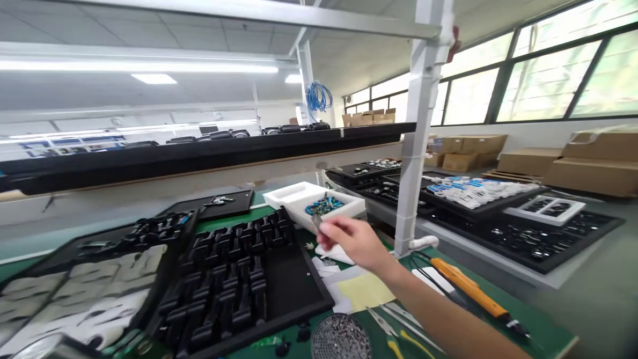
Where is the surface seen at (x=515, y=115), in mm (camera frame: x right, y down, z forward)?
(3140, -1363, 2667)

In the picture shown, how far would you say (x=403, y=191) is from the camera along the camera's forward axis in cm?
45.9

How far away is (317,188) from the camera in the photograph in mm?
1120

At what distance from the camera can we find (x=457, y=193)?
777mm

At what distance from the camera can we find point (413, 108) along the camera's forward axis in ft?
1.179

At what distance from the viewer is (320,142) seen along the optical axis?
0.311 meters

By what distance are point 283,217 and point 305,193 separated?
0.991 ft

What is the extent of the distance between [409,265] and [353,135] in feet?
1.893

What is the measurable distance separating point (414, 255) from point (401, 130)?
53.6 centimetres

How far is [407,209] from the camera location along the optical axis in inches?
18.85

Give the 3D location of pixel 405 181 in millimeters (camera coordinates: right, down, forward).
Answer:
(229, 6, 444)

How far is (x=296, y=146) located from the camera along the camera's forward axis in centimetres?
30.8

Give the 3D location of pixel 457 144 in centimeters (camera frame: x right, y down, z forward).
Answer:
(269.5, -91.1, 325.8)

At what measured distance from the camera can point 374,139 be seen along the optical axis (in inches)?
13.66

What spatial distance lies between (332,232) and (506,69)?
3640 millimetres

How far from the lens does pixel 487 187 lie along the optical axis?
0.785 metres
